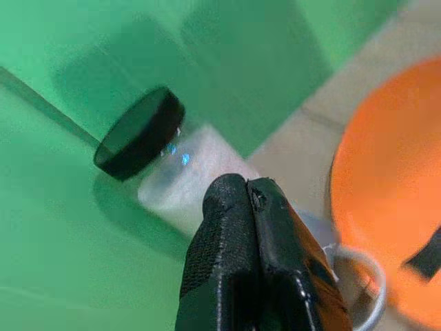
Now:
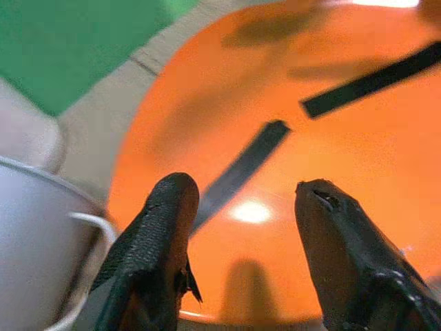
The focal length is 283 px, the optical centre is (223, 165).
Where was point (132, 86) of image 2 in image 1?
[311, 134]
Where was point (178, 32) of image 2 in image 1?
[344, 83]
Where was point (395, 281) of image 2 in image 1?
on the gripper
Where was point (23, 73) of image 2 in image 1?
[227, 131]
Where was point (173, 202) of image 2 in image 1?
on the gripper
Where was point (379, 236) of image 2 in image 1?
on the gripper
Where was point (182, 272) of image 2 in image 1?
on the gripper
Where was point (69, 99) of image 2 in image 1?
[254, 147]
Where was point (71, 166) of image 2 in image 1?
hidden
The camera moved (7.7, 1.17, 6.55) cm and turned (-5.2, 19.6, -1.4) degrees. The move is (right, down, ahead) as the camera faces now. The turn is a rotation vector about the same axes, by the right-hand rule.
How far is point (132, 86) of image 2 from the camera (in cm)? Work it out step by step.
In image 1: (311, 134)
Lens distortion: small
With the camera's turn undone = (311, 134) rotated by (5.2, -19.6, 1.4) degrees = (213, 110)
Disparity in x = 213 - 132 = 81 px
Pixels from centre = 213 - 223 = -10 px
Depth = (focal length × move right - pixels from centre × move ahead) / disparity = (283 × 7.7 - (-10) × 6.55) / 81 = (2179.1 - (-65.5)) / 81 = 2244.6 / 81 = 27.7 cm
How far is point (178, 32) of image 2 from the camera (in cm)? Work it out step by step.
In image 1: (344, 83)
Lens distortion: small
With the camera's turn undone = (344, 83) rotated by (5.2, -19.6, 1.4) degrees = (244, 64)
Disparity in x = 244 - 178 = 66 px
Pixels from centre = 244 - 223 = 21 px
Depth = (focal length × move right - pixels from centre × move ahead) / disparity = (283 × 7.7 - 21 × 6.55) / 66 = (2179.1 - 137.55) / 66 = 2041.55 / 66 = 30.9 cm
